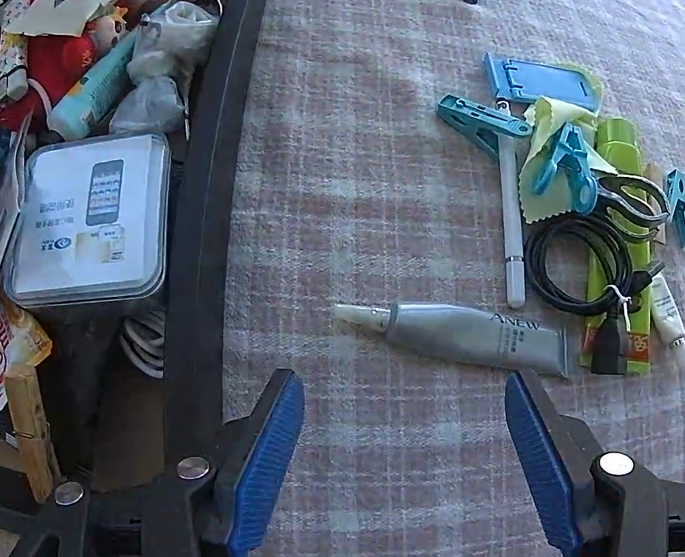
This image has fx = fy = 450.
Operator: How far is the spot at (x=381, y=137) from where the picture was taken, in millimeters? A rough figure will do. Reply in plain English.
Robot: Looks like 233 millimetres.
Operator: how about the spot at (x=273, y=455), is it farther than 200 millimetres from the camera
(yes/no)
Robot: No.
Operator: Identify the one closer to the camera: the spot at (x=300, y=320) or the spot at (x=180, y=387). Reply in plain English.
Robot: The spot at (x=180, y=387) is closer to the camera.
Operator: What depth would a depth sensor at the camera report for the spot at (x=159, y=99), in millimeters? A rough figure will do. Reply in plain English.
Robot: It's about 183 millimetres away.
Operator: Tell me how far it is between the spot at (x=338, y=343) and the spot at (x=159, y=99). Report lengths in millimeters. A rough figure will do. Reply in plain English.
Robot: About 139 millimetres, straight-line.
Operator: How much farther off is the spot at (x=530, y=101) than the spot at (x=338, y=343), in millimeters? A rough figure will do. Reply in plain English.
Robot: Looks like 43 millimetres.
